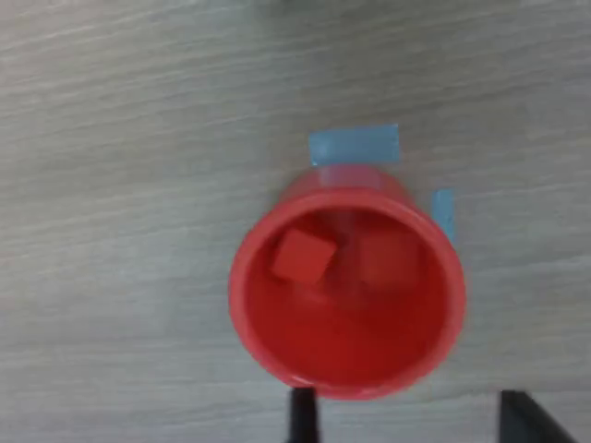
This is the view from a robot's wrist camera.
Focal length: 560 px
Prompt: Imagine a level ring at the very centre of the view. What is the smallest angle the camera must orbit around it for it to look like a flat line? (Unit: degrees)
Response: 69°

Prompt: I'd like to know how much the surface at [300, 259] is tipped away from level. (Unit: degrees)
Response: 0°

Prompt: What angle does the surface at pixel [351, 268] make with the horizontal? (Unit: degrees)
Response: 4°

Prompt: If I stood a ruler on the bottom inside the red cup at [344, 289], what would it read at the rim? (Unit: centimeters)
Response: 6.9 centimetres

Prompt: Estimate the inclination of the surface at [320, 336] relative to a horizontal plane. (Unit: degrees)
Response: 87°

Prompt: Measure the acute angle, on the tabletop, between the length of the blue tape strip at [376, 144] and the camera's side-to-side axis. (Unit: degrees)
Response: 4°

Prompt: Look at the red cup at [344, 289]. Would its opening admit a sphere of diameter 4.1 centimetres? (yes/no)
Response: yes

